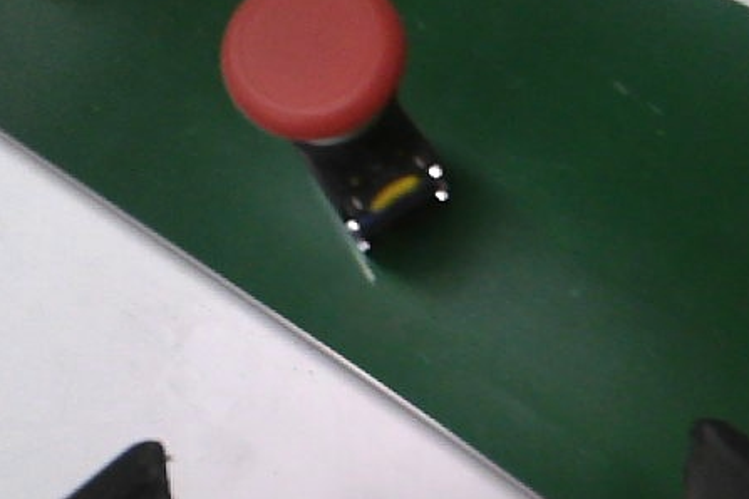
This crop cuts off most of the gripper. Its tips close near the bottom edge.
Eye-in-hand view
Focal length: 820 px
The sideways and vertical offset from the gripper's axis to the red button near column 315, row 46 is 1.0 in to the left and 2.1 in up.
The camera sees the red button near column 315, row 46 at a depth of 6.7 in.
